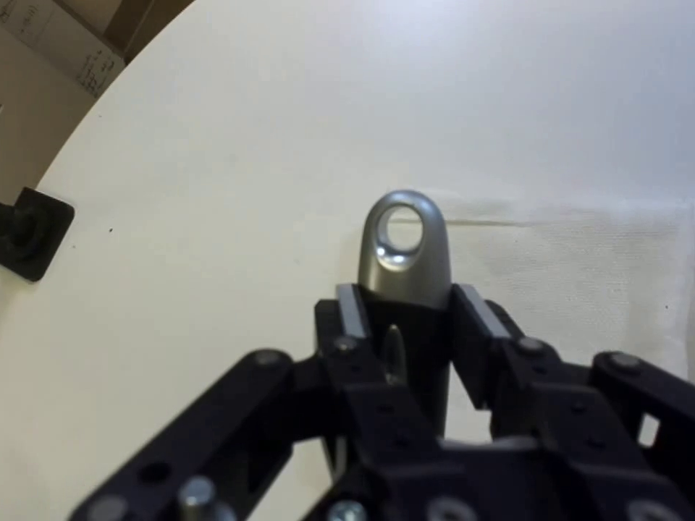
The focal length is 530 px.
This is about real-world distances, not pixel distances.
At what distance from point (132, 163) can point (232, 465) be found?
428 mm

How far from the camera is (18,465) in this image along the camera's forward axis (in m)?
0.404

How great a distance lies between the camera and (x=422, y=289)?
161 millimetres

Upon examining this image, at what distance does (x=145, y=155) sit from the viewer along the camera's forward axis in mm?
461

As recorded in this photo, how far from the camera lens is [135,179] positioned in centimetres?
45.7

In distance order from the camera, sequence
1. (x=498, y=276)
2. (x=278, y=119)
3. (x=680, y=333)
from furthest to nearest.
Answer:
1. (x=278, y=119)
2. (x=498, y=276)
3. (x=680, y=333)

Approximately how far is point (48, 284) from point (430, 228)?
41.4 cm

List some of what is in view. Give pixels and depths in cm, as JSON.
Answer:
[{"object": "handle", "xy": [405, 278], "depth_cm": 16.1}]

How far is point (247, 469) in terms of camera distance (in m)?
0.103

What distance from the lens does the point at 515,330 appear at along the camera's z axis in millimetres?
145

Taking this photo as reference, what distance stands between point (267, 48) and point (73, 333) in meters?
0.290

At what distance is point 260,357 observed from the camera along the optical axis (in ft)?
0.386

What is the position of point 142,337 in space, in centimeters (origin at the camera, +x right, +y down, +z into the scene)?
(-15.8, 5.9, 39.6)

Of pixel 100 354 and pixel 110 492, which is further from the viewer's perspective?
pixel 100 354

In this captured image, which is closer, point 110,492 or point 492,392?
point 110,492

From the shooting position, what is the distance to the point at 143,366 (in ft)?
1.271

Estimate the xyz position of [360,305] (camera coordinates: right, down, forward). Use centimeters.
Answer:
(0.4, 1.3, 15.3)

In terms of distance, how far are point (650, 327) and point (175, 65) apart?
43.2 cm
